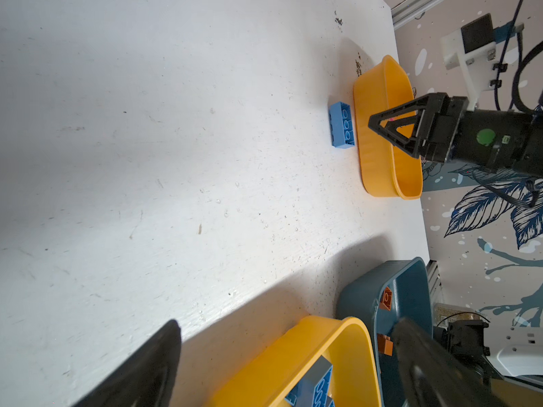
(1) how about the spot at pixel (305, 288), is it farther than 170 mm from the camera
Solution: Yes
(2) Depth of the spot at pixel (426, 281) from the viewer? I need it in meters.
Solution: Somewhere near 0.423 m.
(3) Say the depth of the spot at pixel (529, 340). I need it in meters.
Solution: I'd estimate 0.339 m.
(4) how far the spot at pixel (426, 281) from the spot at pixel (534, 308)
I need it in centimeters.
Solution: Around 42.8 cm, point to point.
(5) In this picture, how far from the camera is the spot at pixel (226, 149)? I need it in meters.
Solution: Depth: 0.233 m.
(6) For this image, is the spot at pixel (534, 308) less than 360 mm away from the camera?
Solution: No
